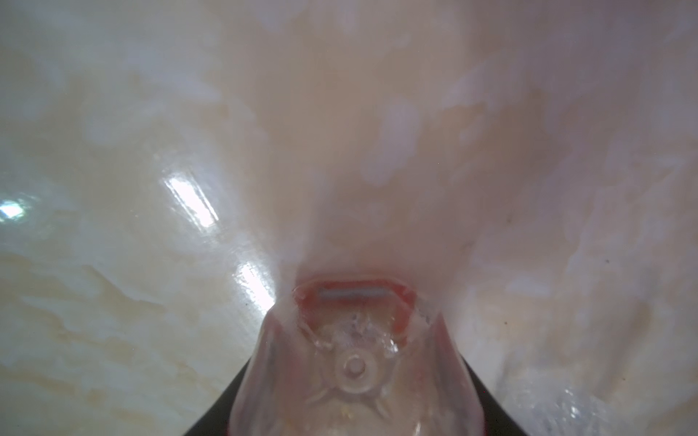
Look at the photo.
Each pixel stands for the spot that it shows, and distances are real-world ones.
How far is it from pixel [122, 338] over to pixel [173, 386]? 1.2in.
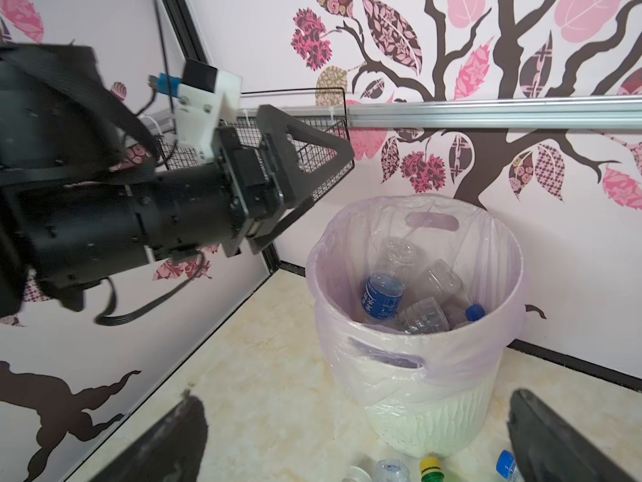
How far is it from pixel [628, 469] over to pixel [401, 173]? 20.8in.
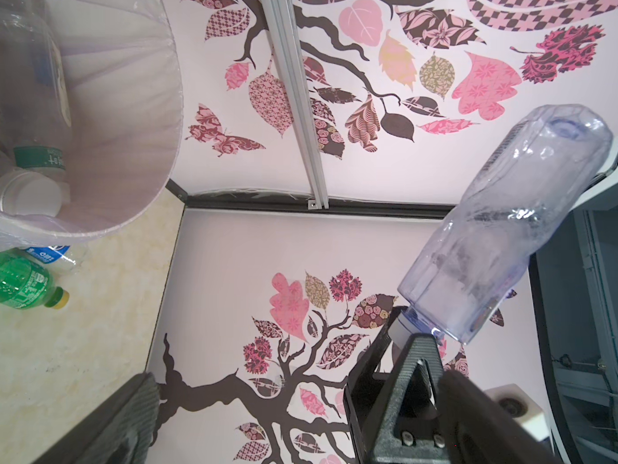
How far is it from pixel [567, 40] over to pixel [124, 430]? 21.5in.
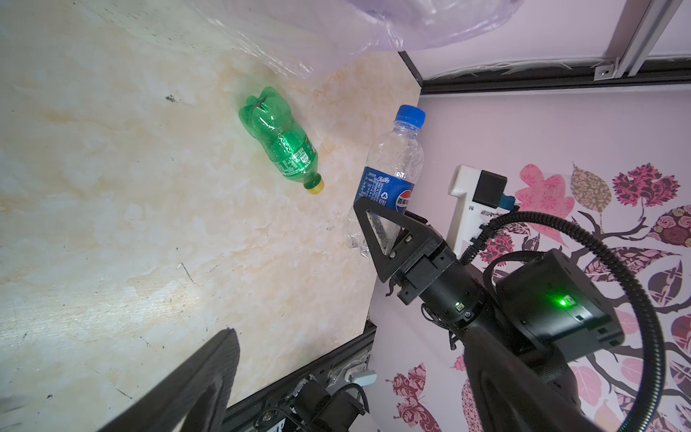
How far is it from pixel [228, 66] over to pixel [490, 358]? 14.0in.
